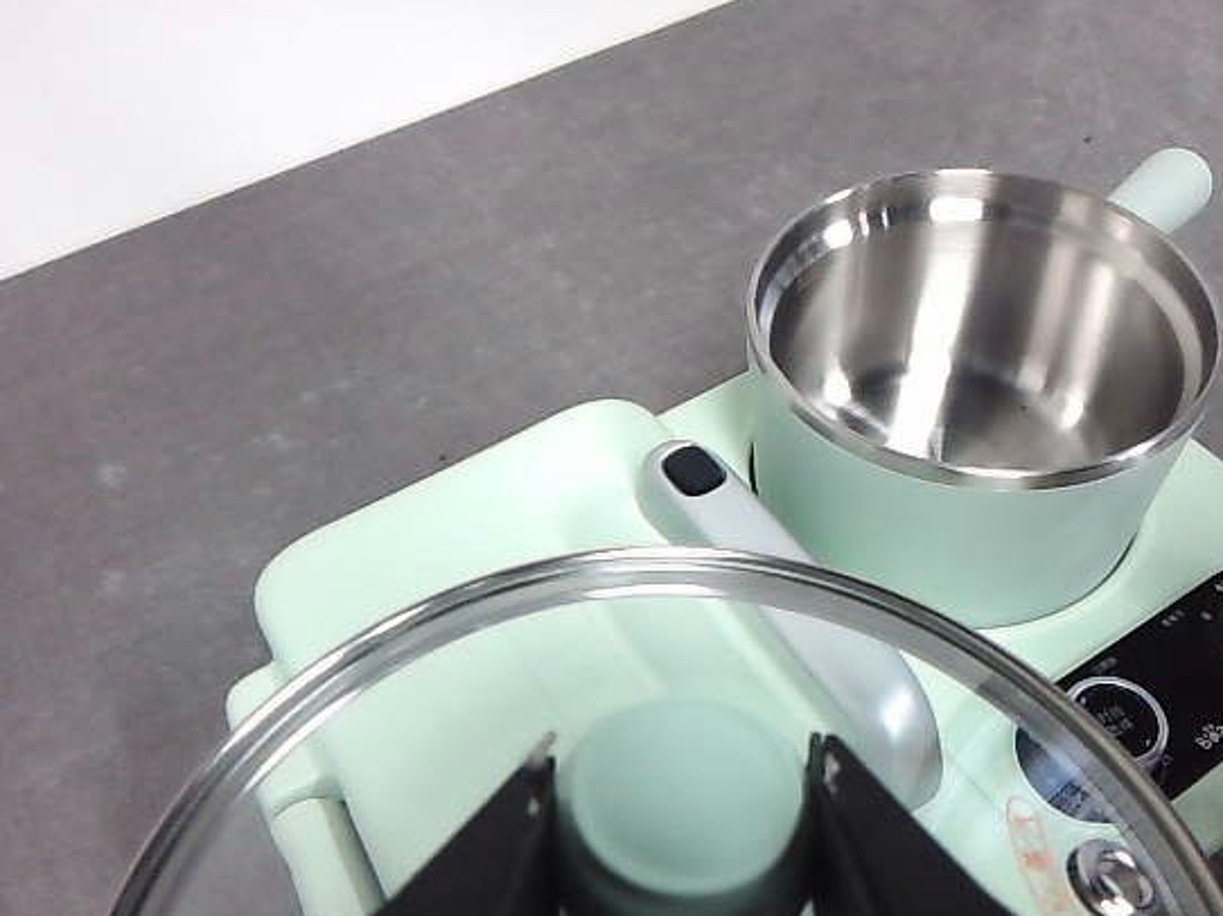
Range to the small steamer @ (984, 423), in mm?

~416 mm

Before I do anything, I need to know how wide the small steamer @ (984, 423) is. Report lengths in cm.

~14.4 cm

